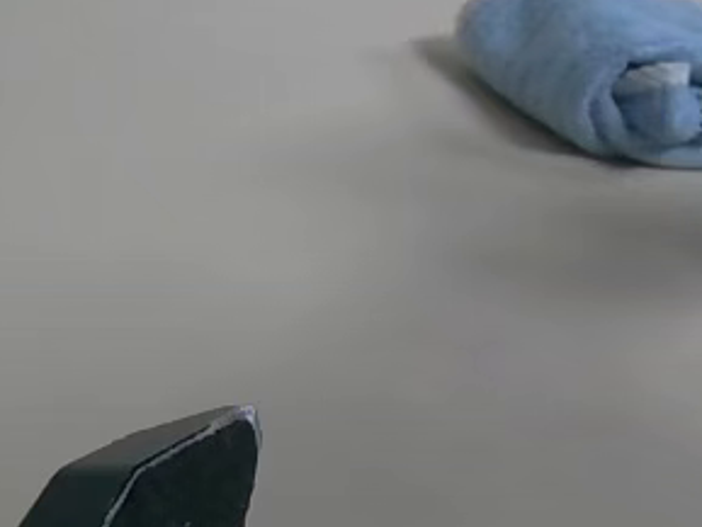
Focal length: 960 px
Camera distance of point (501, 193)?
A. 34.6 cm
B. 18.4 cm
C. 123.0 cm
D. 65.2 cm
A
Say which is nearer to the lens: point (91, 506) or the towel located at (640, 69).
A. the towel located at (640, 69)
B. point (91, 506)
B
Let me know the depth of point (470, 125).
A. 39.6 cm
B. 59.2 cm
A
Please report the distance between the lens and point (659, 392).
A. 25.2 cm
B. 12.6 cm
A
the depth at point (470, 273)?
A. 28.7 cm
B. 56.9 cm
C. 113.0 cm
D. 14.4 cm
A
